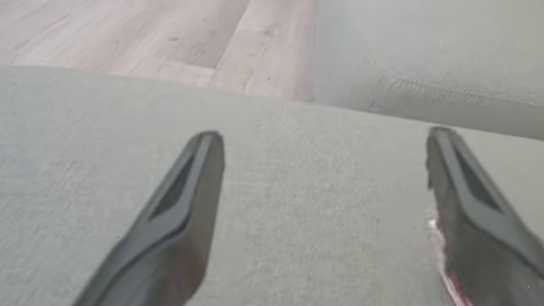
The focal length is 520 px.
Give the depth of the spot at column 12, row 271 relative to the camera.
Maybe 271 mm.

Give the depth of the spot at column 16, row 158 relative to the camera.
Maybe 348 mm.

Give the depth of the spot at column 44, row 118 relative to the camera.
Maybe 394 mm.

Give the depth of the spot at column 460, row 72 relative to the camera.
Maybe 666 mm.

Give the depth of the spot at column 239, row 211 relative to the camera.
Maybe 322 mm.

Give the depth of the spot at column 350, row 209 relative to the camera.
Maybe 335 mm.

